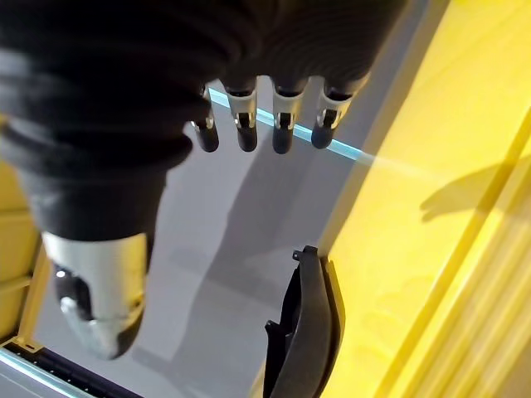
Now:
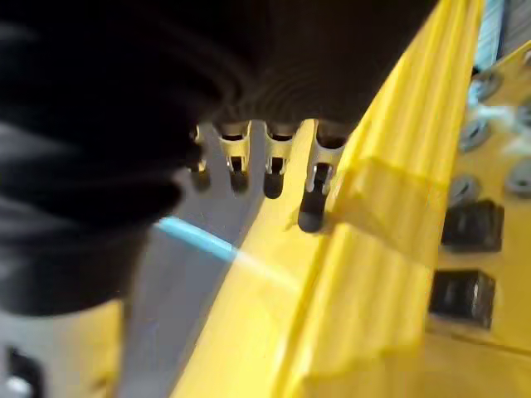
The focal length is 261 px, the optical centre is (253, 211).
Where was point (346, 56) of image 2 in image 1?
on the gripper
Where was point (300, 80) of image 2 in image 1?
on the gripper
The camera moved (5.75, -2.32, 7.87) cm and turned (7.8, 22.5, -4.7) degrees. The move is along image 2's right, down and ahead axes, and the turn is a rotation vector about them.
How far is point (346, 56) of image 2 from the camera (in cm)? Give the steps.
Same point in image 1: it moves with the camera, so can't triangulate
Depth ≈ 6.4 cm
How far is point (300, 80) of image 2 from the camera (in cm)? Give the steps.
Same point in image 1: it moves with the camera, so can't triangulate
Depth ≈ 7.0 cm
